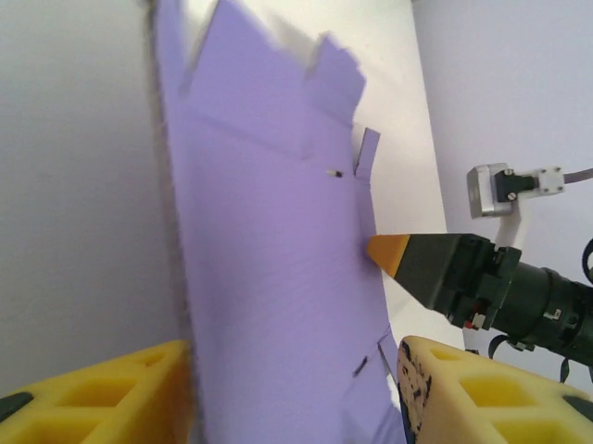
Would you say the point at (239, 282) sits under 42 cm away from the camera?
yes

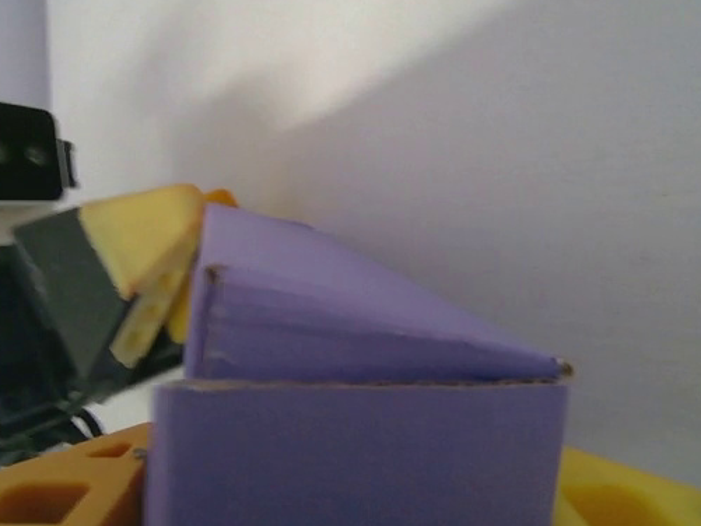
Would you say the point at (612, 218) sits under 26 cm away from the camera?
yes

